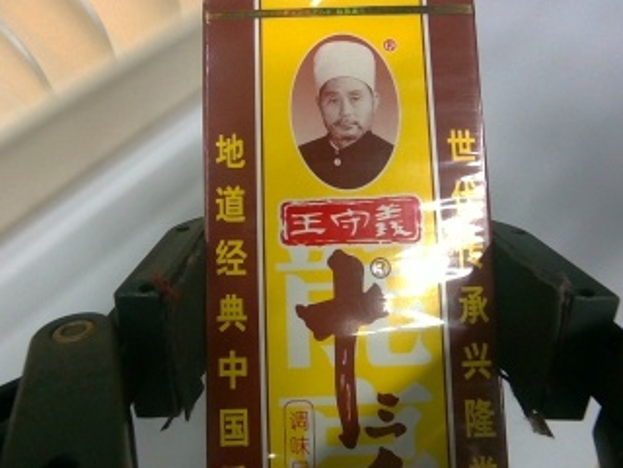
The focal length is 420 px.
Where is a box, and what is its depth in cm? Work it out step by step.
Location: (353, 377)
Edges: (207, 234), (490, 233)
Size in the image = sqrt((490 - 207)^2 + (234 - 233)^2) = 283 px
Physical size: about 5.2 cm
Depth = focal length * physical size / size in the image = 420 * 5.2 / 283 = 7.7 cm
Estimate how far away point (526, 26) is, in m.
0.23
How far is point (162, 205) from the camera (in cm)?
17.1
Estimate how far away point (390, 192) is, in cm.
7.8
